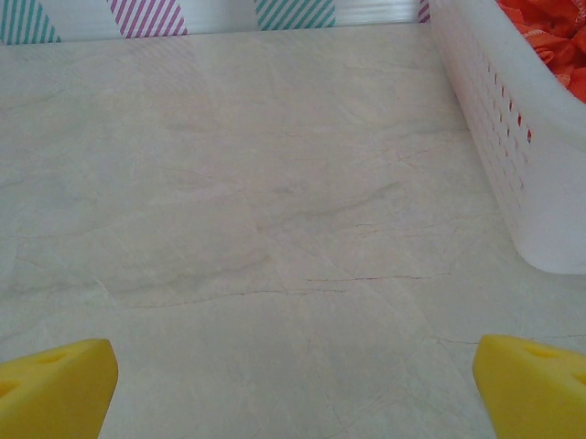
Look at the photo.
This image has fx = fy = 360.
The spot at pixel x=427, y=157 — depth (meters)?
0.241
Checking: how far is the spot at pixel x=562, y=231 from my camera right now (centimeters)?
14.2
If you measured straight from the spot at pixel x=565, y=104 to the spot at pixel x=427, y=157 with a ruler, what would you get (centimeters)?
14.7
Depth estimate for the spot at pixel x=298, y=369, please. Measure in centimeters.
16.2
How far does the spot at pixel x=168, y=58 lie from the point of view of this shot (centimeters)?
38.8
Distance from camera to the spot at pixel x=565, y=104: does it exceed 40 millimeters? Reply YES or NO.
YES
